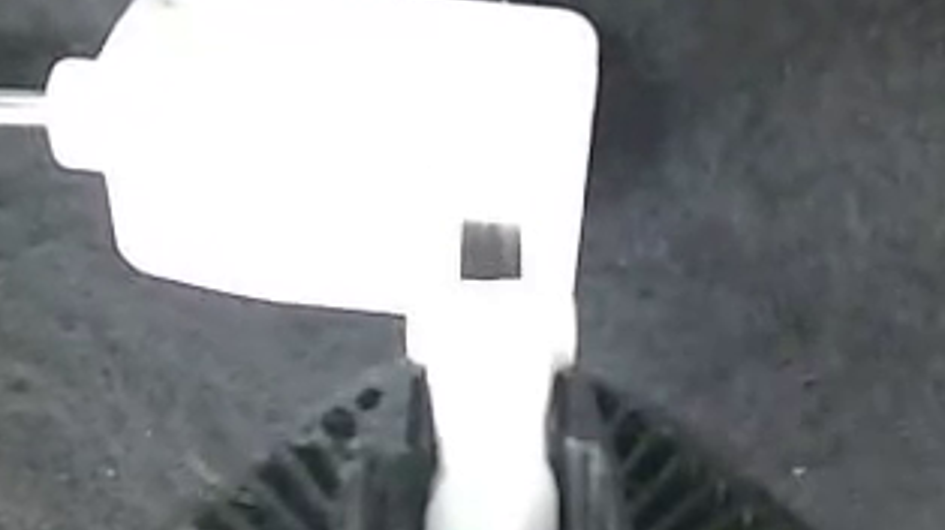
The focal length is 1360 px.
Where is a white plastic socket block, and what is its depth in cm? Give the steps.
Position in the image: (299, 140)
Endpoints: (49, 119), (585, 171)
Apparent size = √((585 - 49)² + (171 - 119)²) = 539 px
Physical size ≈ 5.6 cm
Depth = focal length · physical size / apparent size = 1360 · 5.6 / 539 = 14.1 cm
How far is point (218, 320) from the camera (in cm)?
17.5
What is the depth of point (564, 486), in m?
0.124
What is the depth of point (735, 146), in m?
0.155
